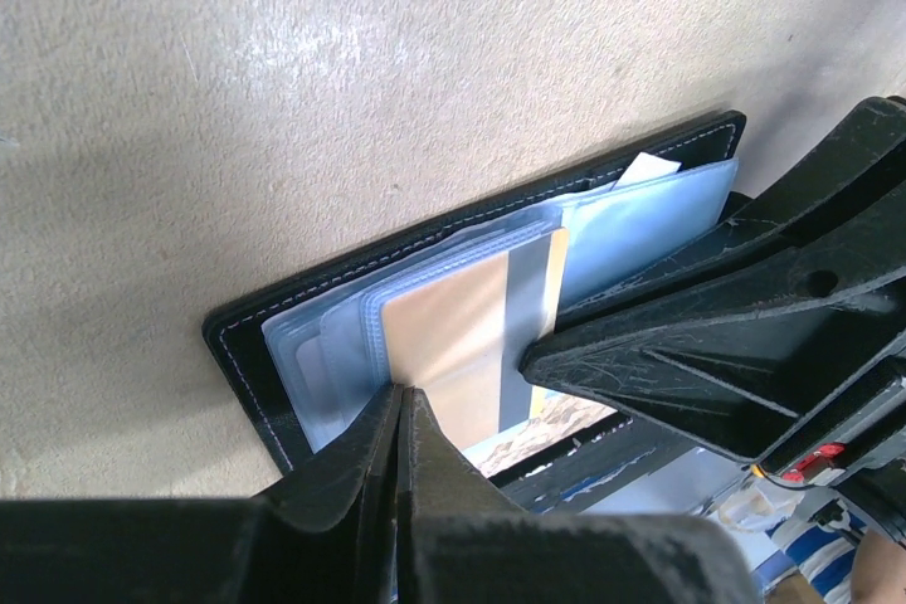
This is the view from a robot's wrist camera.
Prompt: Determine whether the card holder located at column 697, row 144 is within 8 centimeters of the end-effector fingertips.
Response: No

